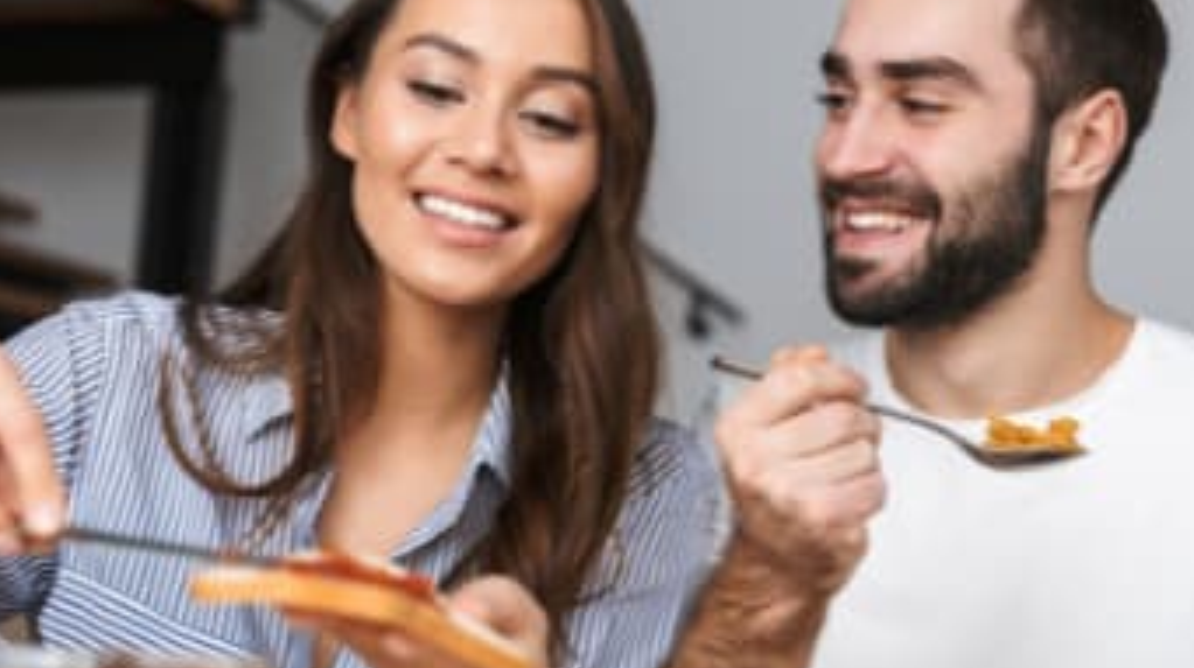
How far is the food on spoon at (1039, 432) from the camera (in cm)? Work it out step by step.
Opposite edges: (985, 433), (1081, 433)
Actual span across the line of sight ~ 7.8 cm
Span in pixels = 1081 - 985 = 96 px
Focal length ~ 2170 px
Distance = focal length * actual span / span in pixels = 2170 * 7.8 / 96 = 176.3 cm
